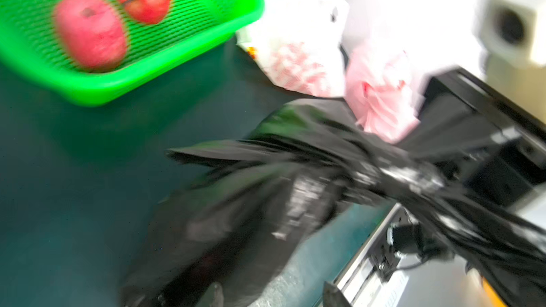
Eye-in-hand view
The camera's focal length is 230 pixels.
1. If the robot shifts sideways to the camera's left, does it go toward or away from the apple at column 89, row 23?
toward
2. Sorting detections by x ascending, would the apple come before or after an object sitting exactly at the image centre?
before
